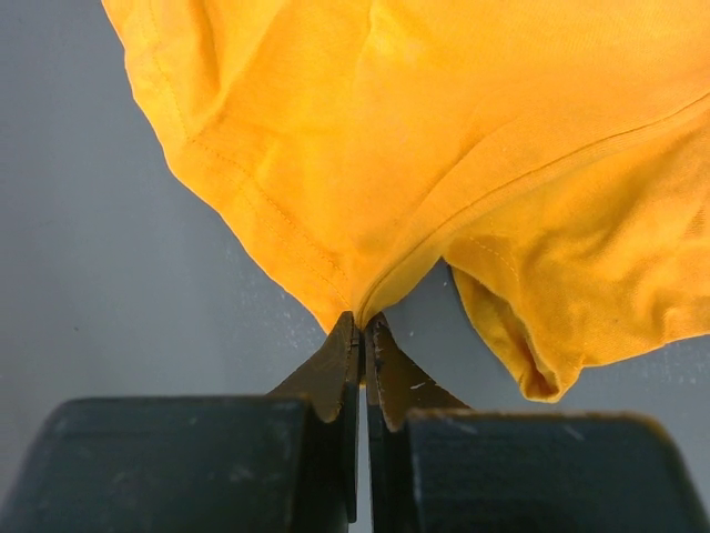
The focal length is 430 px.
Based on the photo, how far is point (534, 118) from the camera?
12.2 centimetres

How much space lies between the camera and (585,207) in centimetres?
12.9

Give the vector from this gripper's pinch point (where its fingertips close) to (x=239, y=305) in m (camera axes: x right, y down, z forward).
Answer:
(-0.052, -0.003, 0.033)

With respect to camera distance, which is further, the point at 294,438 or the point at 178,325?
the point at 178,325

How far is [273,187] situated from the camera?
158mm

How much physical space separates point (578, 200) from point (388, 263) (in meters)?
0.060

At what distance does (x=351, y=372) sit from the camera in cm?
9.2

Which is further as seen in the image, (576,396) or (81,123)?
(81,123)

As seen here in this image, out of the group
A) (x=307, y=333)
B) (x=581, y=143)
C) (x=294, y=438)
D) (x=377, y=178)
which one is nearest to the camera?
(x=294, y=438)

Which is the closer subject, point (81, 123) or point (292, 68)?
point (292, 68)

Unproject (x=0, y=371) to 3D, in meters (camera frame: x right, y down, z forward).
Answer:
(-0.192, 0.056, 0.229)

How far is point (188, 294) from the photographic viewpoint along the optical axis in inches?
7.42

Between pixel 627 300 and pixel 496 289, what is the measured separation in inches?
1.54

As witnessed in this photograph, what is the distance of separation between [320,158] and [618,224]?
3.81 inches

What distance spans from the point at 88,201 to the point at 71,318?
0.059m

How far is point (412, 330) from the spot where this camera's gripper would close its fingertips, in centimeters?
2.4

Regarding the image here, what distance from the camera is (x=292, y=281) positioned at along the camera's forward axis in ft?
0.519

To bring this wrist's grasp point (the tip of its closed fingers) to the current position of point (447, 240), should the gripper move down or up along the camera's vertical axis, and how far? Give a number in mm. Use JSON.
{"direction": "up", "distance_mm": 27}

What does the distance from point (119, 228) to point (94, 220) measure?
0.014 m

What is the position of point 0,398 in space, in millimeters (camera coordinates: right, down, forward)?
(-195, 71, 232)

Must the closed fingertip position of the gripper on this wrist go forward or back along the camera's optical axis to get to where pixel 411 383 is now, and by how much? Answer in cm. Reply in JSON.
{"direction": "back", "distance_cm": 6.4}

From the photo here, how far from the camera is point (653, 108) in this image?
11.6 cm

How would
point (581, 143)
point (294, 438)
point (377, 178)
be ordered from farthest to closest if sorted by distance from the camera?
point (377, 178)
point (581, 143)
point (294, 438)

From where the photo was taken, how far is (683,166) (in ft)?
0.395

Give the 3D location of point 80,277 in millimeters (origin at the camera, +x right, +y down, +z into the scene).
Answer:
(-132, 5, 203)

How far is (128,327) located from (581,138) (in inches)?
7.82

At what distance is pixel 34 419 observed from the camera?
0.750 ft
